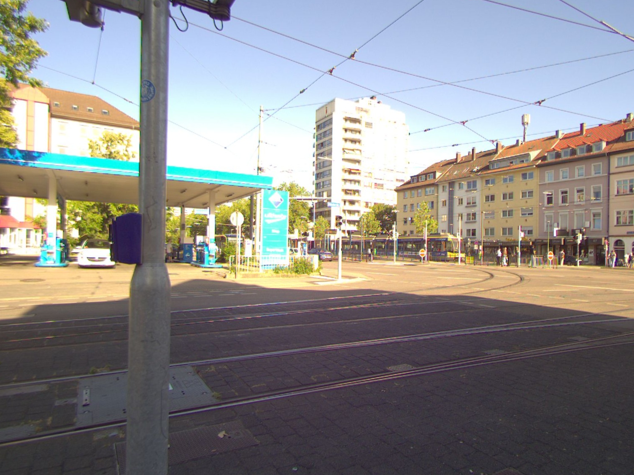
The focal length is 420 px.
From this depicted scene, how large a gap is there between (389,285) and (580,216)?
179 feet

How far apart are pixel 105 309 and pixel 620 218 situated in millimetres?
61945

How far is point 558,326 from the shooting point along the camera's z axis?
23.5 feet

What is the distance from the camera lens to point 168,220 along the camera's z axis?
49.4 m

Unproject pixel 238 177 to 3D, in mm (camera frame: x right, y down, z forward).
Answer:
(-4391, -3232, 23481)

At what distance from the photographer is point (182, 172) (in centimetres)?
2210

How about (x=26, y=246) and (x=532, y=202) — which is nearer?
(x=26, y=246)

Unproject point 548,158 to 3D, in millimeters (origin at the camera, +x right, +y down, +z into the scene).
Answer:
(34300, -11298, 60500)

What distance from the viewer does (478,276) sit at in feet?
62.9

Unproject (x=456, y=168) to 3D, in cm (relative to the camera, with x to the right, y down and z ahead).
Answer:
(2639, -1256, 7799)

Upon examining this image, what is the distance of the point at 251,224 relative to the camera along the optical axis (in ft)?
112

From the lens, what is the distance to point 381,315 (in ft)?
26.2

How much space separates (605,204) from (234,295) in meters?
58.8

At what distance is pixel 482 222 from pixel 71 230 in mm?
62813

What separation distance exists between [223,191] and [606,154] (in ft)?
170

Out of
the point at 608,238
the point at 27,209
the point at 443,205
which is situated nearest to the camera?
the point at 27,209

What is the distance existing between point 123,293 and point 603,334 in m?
11.7

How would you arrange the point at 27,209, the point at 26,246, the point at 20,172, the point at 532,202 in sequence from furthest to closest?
the point at 532,202 > the point at 27,209 > the point at 26,246 > the point at 20,172

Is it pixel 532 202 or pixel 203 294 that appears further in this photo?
pixel 532 202

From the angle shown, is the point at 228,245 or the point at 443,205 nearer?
the point at 228,245

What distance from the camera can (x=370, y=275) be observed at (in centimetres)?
2067

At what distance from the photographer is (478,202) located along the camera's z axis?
71910mm

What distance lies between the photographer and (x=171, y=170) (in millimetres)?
21816
